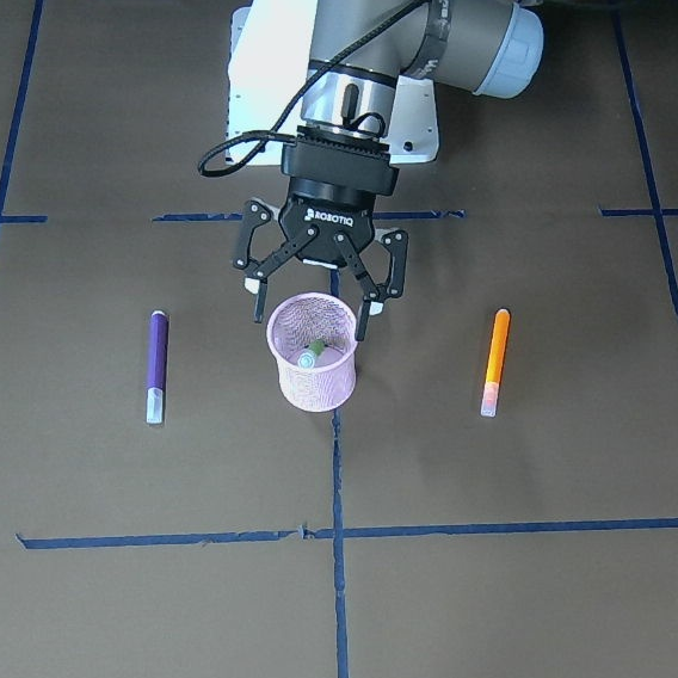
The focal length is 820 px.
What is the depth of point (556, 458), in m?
0.88
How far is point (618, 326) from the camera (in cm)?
95.7
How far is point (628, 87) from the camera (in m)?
1.11
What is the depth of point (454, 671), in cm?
78.5
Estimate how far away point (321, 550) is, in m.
0.82
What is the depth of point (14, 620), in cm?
78.6
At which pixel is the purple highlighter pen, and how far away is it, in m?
(158, 351), 0.904 m
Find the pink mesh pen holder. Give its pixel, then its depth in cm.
(314, 336), 90.6 cm
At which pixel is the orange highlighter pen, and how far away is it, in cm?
(500, 338), 92.6 cm
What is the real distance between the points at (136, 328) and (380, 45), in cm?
43.2
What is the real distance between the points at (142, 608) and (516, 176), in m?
0.67
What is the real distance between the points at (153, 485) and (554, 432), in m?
0.43
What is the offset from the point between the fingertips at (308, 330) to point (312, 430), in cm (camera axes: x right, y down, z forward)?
-1.1, 9.0, 13.7
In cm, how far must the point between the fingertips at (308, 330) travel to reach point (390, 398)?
17.6
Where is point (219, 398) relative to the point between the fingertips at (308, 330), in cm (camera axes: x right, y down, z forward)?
-11.2, 5.5, 14.4
